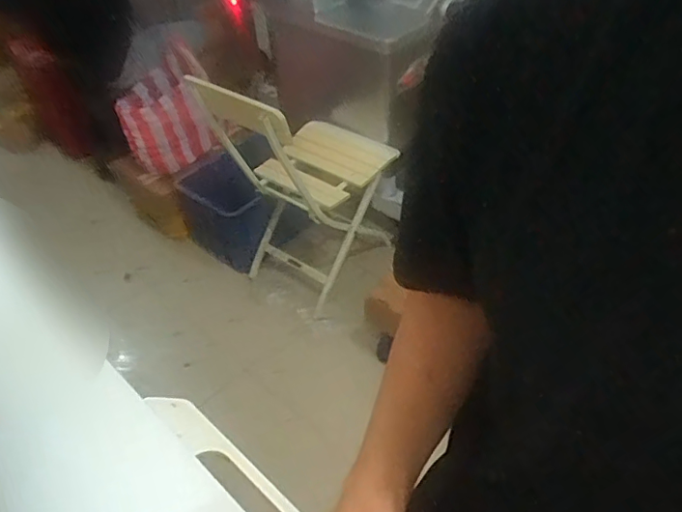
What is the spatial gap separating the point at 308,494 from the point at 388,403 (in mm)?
1355

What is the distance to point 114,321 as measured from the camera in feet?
6.228

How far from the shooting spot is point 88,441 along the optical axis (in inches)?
20.69

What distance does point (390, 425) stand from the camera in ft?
1.407

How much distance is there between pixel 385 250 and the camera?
2.028 metres

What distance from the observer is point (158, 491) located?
0.503 meters

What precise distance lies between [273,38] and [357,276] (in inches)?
32.93

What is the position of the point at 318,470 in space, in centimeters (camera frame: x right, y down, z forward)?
(-7.0, 66.2, 168.7)

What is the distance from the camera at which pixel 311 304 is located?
1.868 m

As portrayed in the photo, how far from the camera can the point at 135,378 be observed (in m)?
1.752

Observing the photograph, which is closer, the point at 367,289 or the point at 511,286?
the point at 511,286

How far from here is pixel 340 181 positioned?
173.1cm

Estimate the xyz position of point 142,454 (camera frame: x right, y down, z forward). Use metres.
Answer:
(-0.191, 0.191, 0.526)

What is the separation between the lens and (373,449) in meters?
0.419

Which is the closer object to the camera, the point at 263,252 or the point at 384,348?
the point at 384,348

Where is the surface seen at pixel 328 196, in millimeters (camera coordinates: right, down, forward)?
(-37, -184, 1700)

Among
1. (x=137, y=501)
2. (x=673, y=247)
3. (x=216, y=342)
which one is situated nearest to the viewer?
(x=673, y=247)

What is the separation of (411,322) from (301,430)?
1379 millimetres

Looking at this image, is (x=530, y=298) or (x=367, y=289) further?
(x=367, y=289)

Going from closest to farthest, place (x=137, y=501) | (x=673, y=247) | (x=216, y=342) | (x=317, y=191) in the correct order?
(x=673, y=247), (x=137, y=501), (x=317, y=191), (x=216, y=342)

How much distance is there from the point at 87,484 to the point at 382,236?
1646mm

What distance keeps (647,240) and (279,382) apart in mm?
1494

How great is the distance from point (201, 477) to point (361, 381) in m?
1.323
